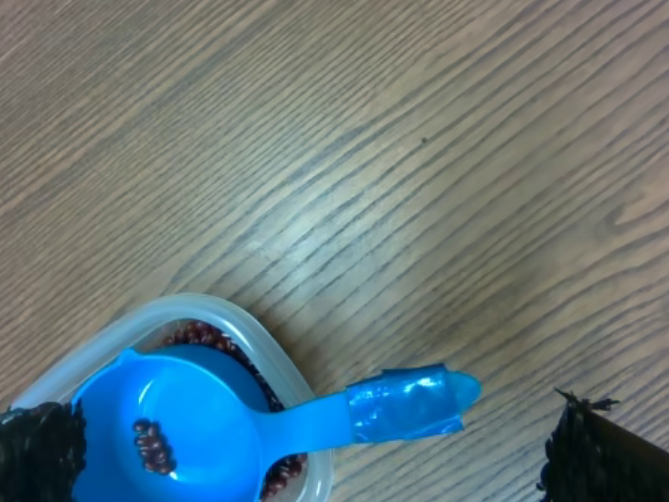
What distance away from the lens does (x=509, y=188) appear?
0.258 meters

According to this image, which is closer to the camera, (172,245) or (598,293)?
(598,293)

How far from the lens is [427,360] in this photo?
0.259 metres

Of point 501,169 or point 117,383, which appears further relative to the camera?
point 501,169

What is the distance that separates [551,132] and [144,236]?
0.761 feet

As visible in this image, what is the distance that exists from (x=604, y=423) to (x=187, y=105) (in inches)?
10.25

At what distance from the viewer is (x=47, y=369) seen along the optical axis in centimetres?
28.0

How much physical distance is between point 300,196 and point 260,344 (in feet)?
0.336

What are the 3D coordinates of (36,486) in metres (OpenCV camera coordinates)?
(-0.050, 0.039, 0.078)

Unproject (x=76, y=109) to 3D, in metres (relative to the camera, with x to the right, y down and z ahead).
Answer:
(-0.154, -0.085, 0.284)

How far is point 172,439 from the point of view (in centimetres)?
23.5

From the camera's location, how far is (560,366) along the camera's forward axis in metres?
0.253

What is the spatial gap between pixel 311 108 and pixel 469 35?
9.4cm

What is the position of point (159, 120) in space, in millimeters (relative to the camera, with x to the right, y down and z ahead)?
(-102, -76, 279)

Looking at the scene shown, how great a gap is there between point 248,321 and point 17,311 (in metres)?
0.179

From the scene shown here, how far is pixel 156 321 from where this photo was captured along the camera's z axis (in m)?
0.200

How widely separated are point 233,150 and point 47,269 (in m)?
0.133

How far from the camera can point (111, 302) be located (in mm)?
278

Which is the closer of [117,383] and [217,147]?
[117,383]

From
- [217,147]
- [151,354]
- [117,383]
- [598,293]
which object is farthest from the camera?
[217,147]

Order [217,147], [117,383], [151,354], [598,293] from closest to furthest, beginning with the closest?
[151,354] < [117,383] < [598,293] < [217,147]

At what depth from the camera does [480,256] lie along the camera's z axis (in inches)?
10.17

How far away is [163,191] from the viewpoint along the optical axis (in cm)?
27.7
